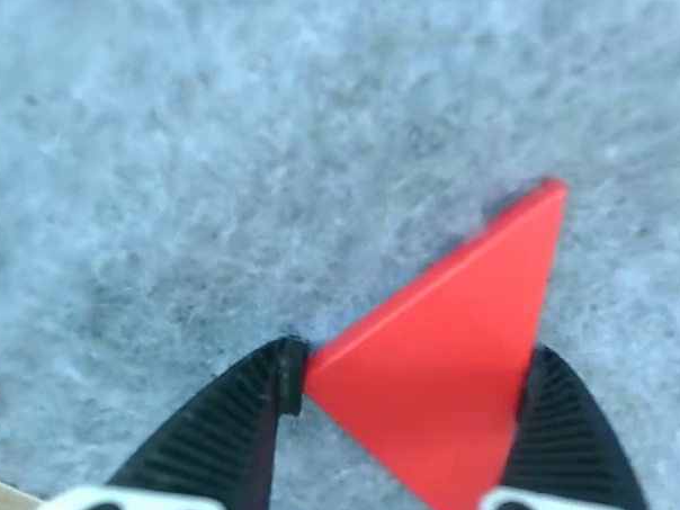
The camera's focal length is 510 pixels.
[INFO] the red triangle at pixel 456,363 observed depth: 10.4 centimetres
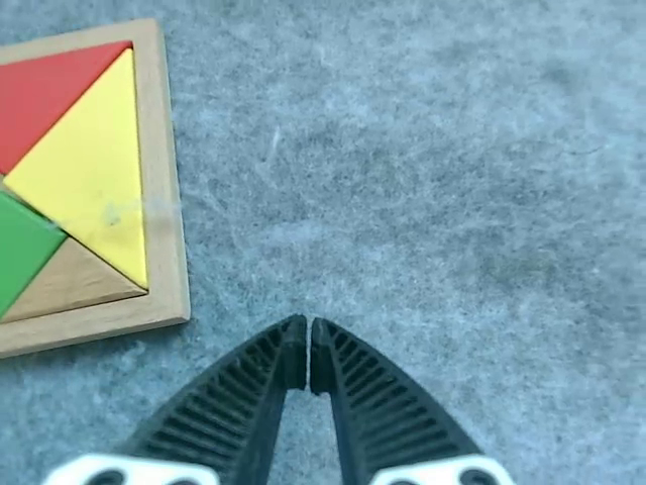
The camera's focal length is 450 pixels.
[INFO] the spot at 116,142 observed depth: 16.2 centimetres
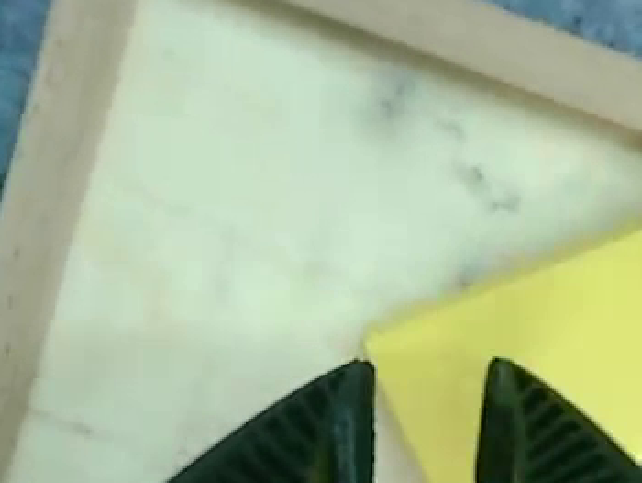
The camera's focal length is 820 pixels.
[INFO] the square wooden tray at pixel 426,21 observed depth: 12.3 centimetres
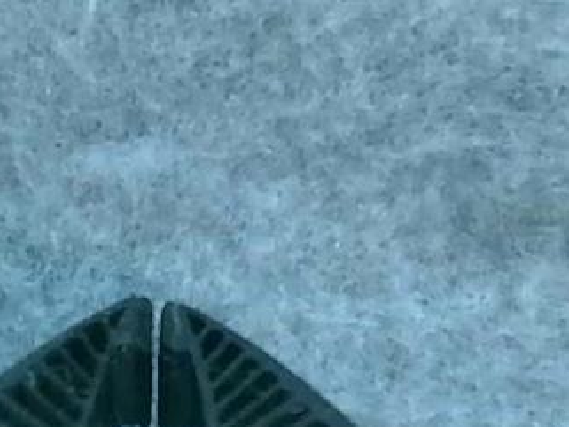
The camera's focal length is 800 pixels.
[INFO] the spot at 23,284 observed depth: 14.8 centimetres
